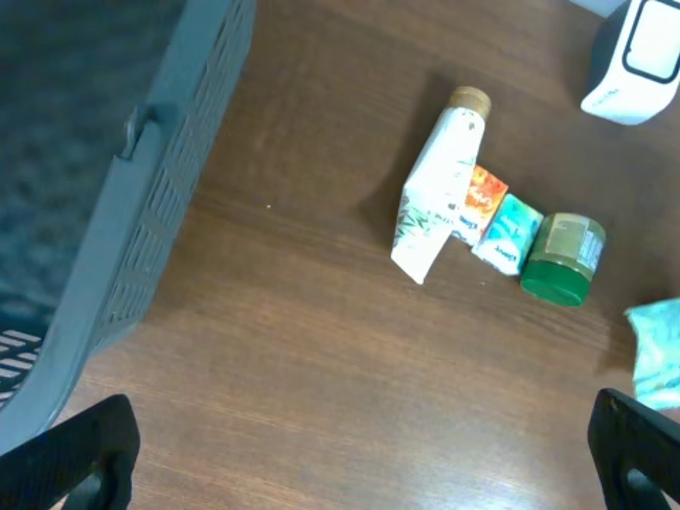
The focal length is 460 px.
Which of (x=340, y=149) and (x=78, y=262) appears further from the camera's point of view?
(x=340, y=149)

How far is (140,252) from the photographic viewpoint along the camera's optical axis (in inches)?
11.80

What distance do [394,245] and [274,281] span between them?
0.126 m

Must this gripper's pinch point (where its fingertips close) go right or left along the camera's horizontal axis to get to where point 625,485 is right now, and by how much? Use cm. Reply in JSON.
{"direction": "right", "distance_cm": 4.7}

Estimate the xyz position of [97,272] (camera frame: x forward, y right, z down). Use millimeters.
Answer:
(193, -99, 7)

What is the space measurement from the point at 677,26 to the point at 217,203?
0.539 meters

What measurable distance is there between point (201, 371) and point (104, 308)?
0.877ft

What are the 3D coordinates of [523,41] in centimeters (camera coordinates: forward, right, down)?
(55.0, 22.6, -26.2)

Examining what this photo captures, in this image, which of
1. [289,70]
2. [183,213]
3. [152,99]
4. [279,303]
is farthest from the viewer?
[289,70]

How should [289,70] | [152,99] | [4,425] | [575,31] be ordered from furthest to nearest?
[575,31] → [289,70] → [152,99] → [4,425]

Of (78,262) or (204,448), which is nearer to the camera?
(78,262)

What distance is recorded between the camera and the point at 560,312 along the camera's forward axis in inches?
20.10

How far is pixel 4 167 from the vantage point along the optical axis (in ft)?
1.370

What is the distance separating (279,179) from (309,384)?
0.691 feet

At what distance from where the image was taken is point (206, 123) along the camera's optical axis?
1.171 feet

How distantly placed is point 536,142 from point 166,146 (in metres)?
0.461

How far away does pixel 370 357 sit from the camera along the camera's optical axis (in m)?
0.472

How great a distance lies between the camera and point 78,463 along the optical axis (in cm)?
8.0

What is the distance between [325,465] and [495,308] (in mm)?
242

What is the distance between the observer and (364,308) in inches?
18.80

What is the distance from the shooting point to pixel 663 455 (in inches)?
2.72

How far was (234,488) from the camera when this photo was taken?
437mm

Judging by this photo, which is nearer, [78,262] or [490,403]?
[78,262]

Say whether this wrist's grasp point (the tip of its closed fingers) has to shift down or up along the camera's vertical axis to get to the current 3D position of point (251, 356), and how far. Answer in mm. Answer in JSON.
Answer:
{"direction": "down", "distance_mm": 65}

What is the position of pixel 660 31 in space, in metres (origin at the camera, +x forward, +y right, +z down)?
(0.487, 0.358, -0.249)

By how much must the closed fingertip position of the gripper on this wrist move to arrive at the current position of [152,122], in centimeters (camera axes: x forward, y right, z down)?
(10.5, -8.4, -9.0)

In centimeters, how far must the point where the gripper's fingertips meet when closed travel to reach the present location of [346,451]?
39.6
